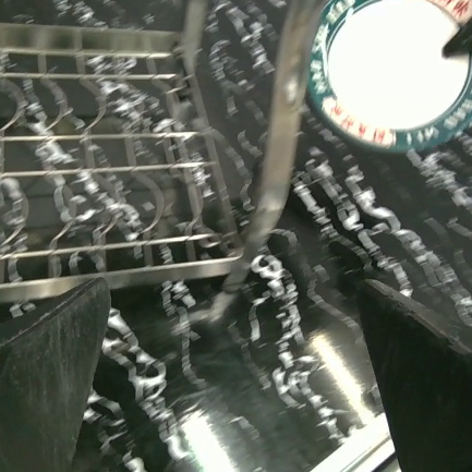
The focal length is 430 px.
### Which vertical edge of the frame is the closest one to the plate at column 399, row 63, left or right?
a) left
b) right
b

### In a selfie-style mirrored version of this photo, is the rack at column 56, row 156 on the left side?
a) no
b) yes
a

